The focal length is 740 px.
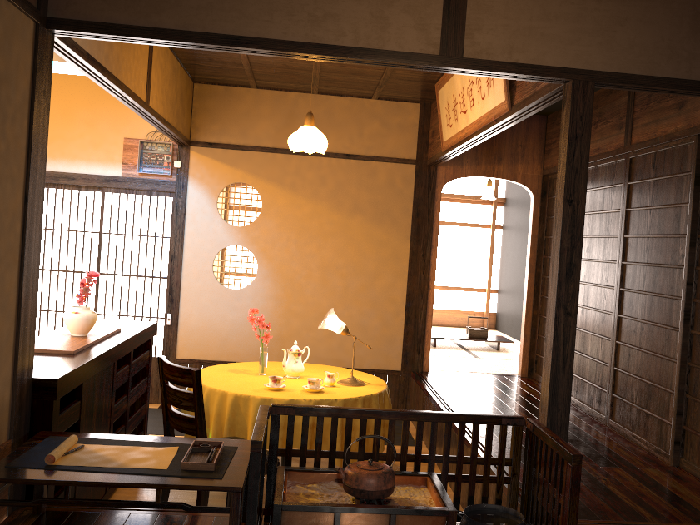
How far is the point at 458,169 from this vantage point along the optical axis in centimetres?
713

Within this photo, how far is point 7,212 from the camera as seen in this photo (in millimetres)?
2862

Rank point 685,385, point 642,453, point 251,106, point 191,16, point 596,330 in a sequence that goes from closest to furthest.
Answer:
point 191,16 < point 685,385 < point 642,453 < point 596,330 < point 251,106

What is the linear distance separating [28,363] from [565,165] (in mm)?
2468

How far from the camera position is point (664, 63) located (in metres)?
3.26

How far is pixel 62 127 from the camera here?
689 cm

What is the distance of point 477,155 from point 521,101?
10.4 ft

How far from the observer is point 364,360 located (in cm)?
713

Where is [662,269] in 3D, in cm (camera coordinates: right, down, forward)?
(202, 4, 471)

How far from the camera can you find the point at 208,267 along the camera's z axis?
7.01 metres

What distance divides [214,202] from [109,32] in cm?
393

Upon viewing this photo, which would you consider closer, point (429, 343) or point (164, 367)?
point (164, 367)

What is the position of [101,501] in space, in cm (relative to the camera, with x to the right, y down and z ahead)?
(-85, 82, 256)

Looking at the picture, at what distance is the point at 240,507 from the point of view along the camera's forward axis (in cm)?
258

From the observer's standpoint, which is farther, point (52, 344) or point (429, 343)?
point (429, 343)

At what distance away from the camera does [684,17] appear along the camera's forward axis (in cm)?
326

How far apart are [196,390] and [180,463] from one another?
0.97 m

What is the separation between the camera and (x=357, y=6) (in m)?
3.16

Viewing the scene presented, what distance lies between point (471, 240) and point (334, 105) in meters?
9.21

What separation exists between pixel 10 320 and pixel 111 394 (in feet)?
4.63

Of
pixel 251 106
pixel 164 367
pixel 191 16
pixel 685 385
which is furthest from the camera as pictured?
pixel 251 106

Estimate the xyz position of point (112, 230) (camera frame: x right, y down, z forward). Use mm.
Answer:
(-2797, -384, 8809)

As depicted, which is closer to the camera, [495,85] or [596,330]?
[495,85]
